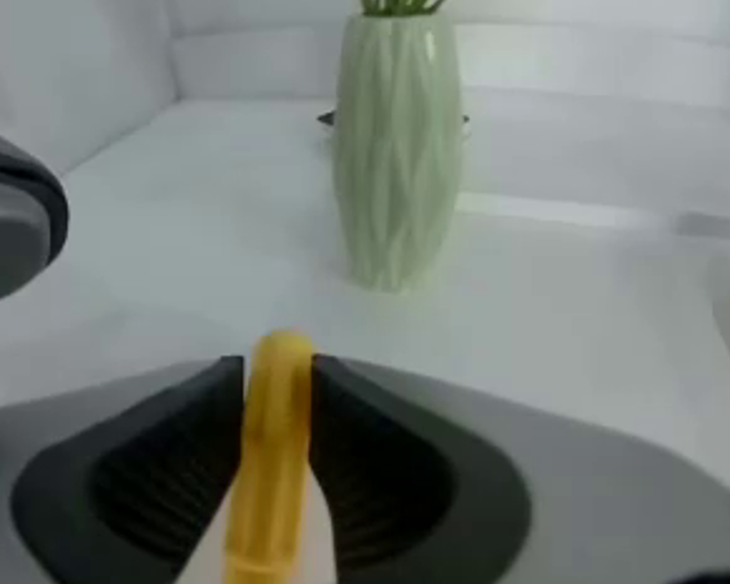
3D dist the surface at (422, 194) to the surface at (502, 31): 295 millimeters.
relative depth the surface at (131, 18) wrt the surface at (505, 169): 48 millimeters.
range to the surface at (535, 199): 232 millimeters.
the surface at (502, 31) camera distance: 313 millimeters.
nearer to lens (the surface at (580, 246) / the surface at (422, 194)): The surface at (422, 194).
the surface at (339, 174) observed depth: 153 millimeters.
